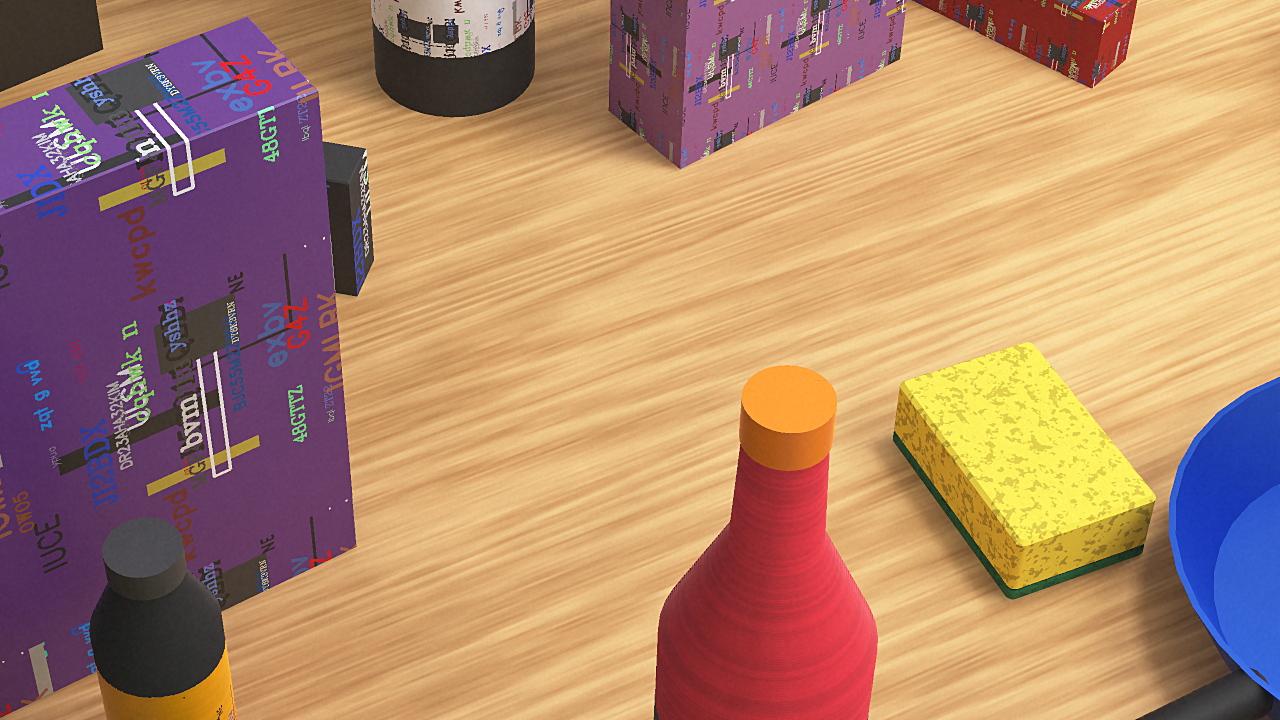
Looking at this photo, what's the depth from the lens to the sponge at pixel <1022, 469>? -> 44.5 in
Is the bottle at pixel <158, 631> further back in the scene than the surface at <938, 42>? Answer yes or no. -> No
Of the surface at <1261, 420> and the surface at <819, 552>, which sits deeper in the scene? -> The surface at <1261, 420>
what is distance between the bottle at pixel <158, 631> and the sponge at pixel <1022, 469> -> 15.7 in
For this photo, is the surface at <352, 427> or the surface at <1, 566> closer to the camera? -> The surface at <1, 566>
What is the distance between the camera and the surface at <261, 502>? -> 42.6 in
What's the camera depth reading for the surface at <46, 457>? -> 39.0 in
